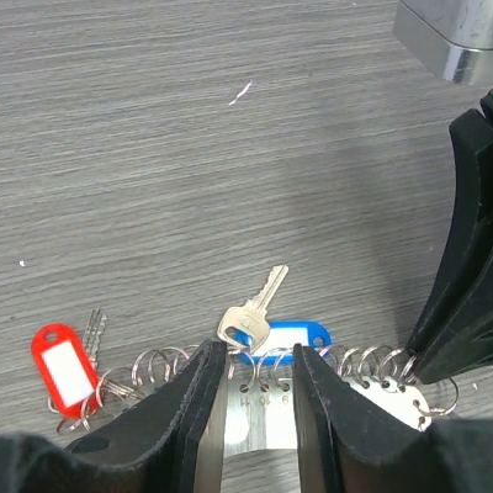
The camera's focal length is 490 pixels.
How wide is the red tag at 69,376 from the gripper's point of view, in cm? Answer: 2.2cm
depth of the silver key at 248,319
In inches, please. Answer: 9.6in
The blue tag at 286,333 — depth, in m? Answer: 0.243m
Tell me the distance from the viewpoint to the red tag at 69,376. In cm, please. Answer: 22.5cm
